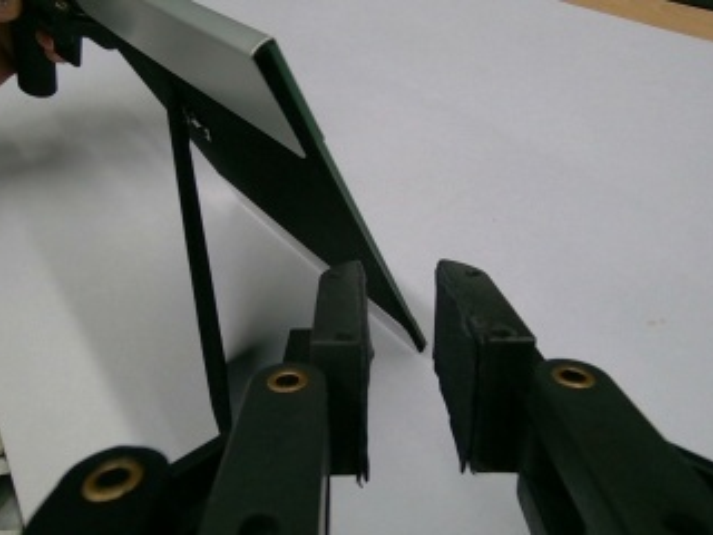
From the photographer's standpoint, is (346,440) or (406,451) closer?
(346,440)

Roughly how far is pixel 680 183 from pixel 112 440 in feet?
1.047

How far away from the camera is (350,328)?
3.06 inches

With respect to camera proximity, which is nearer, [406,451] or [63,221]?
[406,451]

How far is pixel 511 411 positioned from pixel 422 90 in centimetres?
32.8

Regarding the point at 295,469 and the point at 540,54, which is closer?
the point at 295,469

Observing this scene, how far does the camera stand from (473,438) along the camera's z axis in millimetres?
78

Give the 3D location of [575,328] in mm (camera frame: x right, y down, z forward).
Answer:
(99, 28, 218)

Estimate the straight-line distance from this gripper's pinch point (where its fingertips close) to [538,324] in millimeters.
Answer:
134

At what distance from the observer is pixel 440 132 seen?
0.327m

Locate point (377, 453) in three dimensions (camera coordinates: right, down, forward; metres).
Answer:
(0.009, 0.074, 0.194)

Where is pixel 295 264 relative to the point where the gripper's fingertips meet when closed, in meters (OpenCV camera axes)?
(-0.042, -0.008, 0.153)

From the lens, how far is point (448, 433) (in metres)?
0.195

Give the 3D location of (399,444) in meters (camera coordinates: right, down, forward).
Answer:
(0.018, 0.071, 0.195)

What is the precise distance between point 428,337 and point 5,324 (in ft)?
0.757

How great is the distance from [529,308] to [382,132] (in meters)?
0.168

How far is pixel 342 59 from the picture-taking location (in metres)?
0.412

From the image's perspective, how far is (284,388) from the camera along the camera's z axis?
6.8cm

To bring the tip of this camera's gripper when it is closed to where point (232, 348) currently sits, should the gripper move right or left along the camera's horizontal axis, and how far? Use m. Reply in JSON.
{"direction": "left", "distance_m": 0.069}

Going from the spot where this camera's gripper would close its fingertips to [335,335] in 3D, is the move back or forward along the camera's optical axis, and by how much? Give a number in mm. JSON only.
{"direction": "back", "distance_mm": 37}

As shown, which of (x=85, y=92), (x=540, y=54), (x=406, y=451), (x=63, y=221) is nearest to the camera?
(x=406, y=451)

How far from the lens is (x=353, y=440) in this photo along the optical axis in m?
0.076

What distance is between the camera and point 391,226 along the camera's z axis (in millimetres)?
275

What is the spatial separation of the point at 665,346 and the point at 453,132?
0.184 metres

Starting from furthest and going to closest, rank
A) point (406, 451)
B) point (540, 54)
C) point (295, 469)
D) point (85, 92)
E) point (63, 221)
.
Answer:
point (85, 92) > point (540, 54) > point (63, 221) > point (406, 451) > point (295, 469)

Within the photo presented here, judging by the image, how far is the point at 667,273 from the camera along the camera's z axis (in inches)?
9.12

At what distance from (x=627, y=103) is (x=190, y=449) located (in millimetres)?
335
